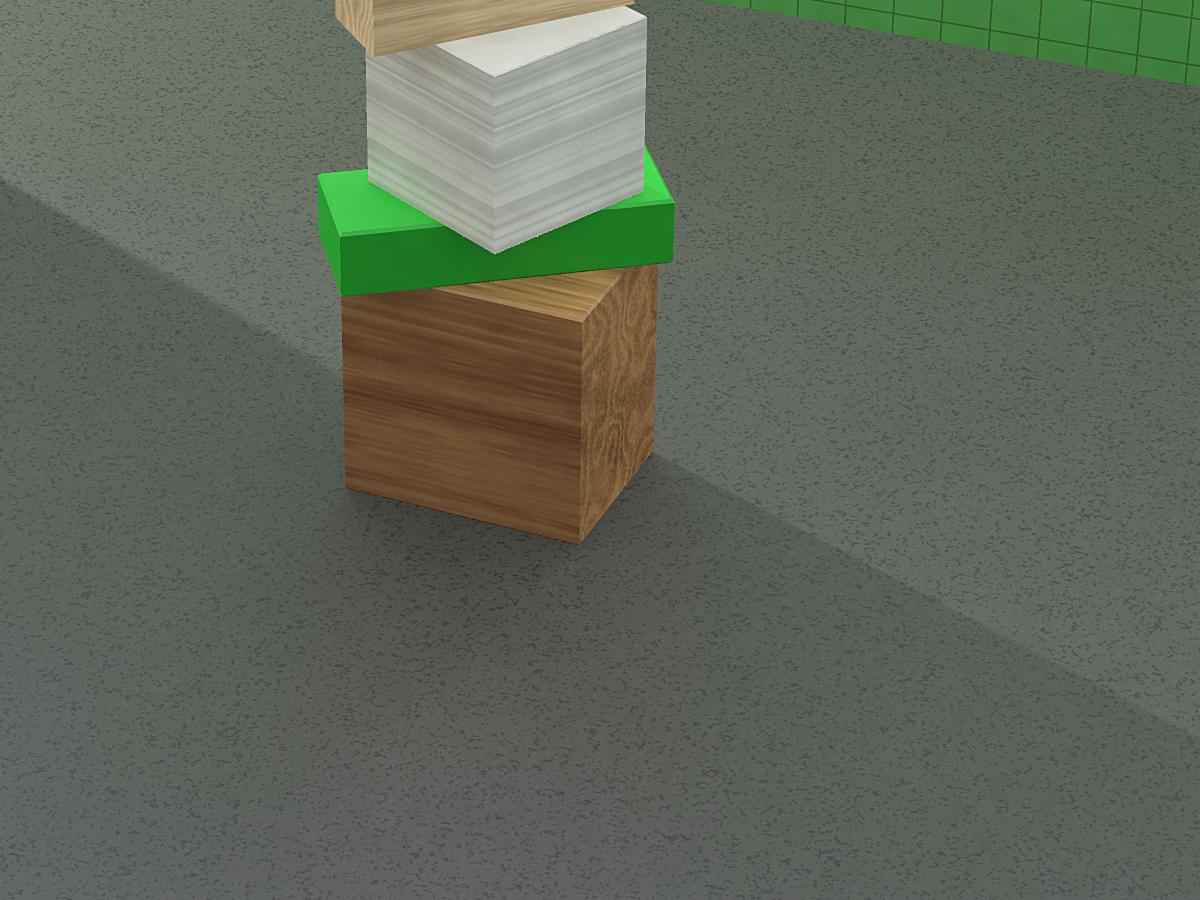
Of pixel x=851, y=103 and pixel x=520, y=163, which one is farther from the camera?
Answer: My answer is pixel x=851, y=103.
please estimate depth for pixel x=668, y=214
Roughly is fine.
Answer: Depth: 1.3 m.
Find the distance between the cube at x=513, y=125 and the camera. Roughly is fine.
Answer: Its depth is about 1.3 m.
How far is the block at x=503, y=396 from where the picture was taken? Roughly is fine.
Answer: Approximately 1.3 m.
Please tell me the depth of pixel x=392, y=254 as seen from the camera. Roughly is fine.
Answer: The depth is 1.3 m.
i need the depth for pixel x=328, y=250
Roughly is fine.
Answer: 1.3 m.
